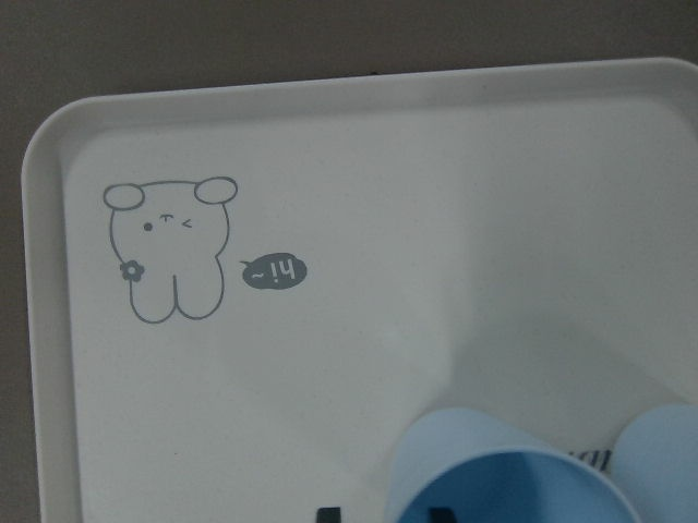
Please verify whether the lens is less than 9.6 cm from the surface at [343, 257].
nope
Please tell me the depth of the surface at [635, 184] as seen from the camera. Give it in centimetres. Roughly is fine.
23 cm.
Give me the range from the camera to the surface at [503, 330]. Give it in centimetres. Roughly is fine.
That's 22 cm.
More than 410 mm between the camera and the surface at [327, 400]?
nope
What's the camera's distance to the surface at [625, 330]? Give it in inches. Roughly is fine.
Roughly 9 in.
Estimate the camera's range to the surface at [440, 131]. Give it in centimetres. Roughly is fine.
Depth: 23 cm.
